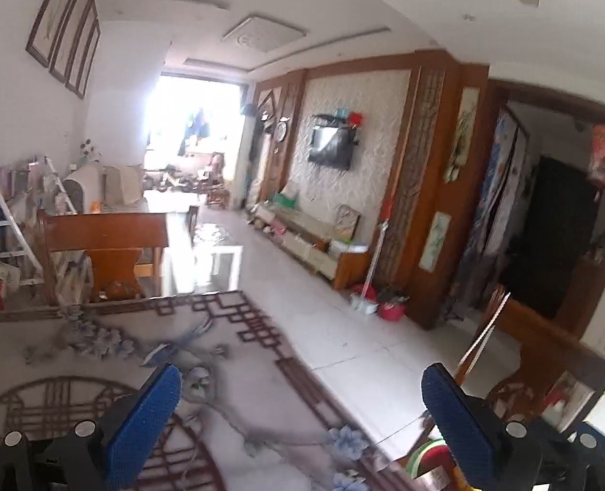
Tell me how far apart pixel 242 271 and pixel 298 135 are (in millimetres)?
2158

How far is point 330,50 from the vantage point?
9.433ft

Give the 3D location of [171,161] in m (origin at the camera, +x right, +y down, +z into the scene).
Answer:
(-2.386, -1.597, 5.002)

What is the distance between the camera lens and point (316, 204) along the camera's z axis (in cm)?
355.8

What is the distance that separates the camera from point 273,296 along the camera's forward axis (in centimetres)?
236.9

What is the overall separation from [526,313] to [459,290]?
2029 millimetres

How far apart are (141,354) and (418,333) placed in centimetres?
220.8

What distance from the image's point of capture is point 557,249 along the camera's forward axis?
2.554m

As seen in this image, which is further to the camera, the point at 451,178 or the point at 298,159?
the point at 298,159

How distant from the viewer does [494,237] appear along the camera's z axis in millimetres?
2601

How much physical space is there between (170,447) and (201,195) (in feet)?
17.027

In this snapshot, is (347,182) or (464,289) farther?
(347,182)

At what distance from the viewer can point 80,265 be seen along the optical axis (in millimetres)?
1224

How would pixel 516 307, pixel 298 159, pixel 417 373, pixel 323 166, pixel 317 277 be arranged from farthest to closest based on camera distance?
pixel 298 159, pixel 323 166, pixel 317 277, pixel 417 373, pixel 516 307

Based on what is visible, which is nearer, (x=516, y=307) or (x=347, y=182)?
(x=516, y=307)

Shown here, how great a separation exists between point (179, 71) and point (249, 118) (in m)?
1.531

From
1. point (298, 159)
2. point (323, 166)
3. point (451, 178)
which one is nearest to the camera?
point (451, 178)

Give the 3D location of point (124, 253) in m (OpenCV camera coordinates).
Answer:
(-0.423, 0.007, 0.627)

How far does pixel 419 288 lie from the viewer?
7.755ft

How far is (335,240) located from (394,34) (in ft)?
6.749

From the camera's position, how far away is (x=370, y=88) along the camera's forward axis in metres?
2.808

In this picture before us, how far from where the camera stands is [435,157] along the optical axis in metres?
2.158

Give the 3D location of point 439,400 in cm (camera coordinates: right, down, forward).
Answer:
(5.2, 5.6, 9.2)
